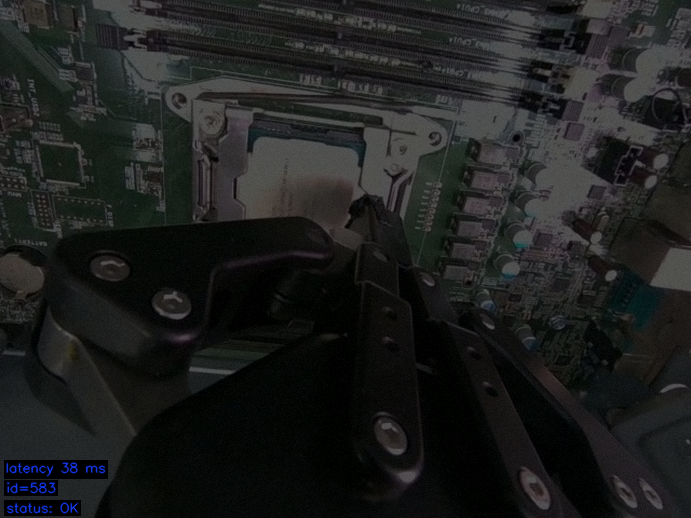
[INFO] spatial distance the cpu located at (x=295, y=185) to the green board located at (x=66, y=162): 8.9 cm.
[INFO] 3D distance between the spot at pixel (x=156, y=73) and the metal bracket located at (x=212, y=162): 3.5 cm.
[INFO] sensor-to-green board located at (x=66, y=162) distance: 16.3 cm.
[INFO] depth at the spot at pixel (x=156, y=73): 14.9 cm.
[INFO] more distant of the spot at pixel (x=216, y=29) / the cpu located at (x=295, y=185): The cpu located at (x=295, y=185).
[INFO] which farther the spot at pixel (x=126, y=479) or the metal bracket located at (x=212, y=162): The metal bracket located at (x=212, y=162).
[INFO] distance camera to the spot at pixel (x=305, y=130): 15.7 cm.
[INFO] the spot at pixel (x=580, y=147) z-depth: 16.8 cm.
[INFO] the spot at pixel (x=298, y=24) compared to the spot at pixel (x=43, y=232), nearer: The spot at pixel (x=298, y=24).
